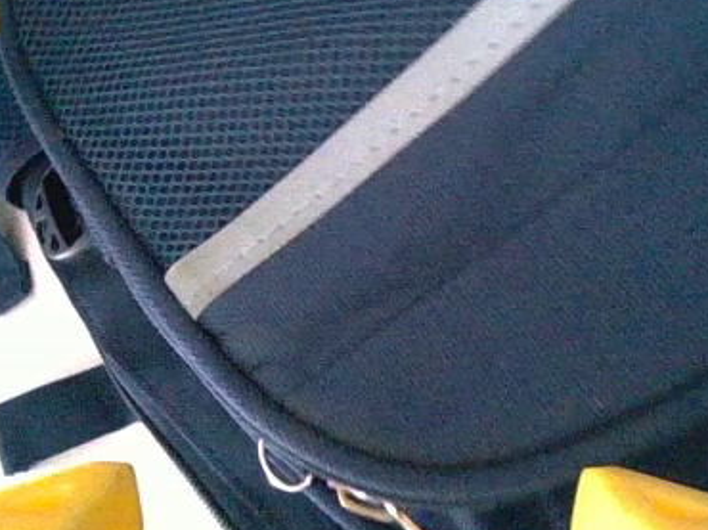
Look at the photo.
Q1. Checking: how far is the surface at (222, 184) from my camera right now?
[A] 0.551 m
[B] 0.127 m
[C] 1.149 m
[D] 0.265 m
A1. [B]

Q2. 0.23 m: is the surface at (110, 220) farther than that from the camera?
[A] No
[B] Yes
A2. [A]

Q3. depth of the surface at (12, 435)
[A] 0.156 m
[B] 0.044 m
[C] 0.294 m
[D] 0.083 m
A3. [C]

